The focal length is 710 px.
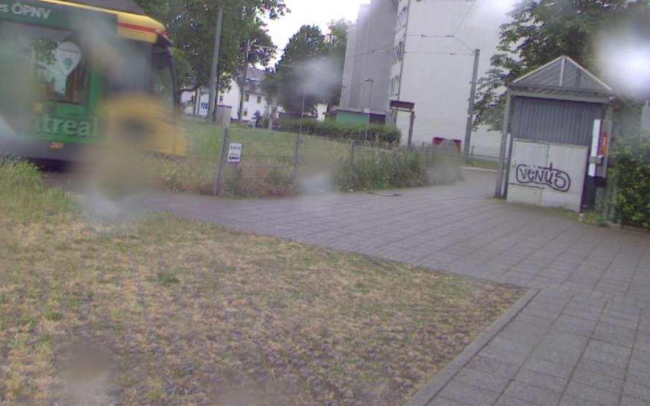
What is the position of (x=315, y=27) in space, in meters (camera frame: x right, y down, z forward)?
(-1.08, -18.21, 75.80)

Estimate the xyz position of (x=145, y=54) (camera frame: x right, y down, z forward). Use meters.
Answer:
(-3.38, -2.67, 12.96)

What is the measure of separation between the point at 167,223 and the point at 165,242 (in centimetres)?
102

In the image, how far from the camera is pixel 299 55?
245ft

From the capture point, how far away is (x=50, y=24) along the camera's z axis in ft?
39.0

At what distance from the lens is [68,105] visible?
12.2 meters

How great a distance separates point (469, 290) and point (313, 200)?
615 centimetres

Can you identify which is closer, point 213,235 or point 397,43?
point 213,235

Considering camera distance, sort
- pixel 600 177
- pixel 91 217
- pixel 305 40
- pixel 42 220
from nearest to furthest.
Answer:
1. pixel 42 220
2. pixel 91 217
3. pixel 600 177
4. pixel 305 40

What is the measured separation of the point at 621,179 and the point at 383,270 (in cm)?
723

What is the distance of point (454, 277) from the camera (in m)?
7.63

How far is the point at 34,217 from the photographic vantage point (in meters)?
7.76

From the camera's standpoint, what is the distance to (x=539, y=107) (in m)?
16.4

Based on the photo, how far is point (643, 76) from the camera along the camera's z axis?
3638 centimetres

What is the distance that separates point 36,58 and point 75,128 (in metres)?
1.35

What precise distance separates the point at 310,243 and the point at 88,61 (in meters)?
6.26

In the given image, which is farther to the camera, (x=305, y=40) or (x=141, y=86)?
(x=305, y=40)

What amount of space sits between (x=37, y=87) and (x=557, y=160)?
35.6 ft

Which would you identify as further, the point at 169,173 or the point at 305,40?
the point at 305,40

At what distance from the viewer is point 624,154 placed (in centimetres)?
1299

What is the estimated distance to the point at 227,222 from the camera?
9.46m

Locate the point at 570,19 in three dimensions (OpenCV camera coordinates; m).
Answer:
(13.67, -9.92, 40.37)

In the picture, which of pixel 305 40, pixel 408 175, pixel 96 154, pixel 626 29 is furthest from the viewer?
pixel 305 40
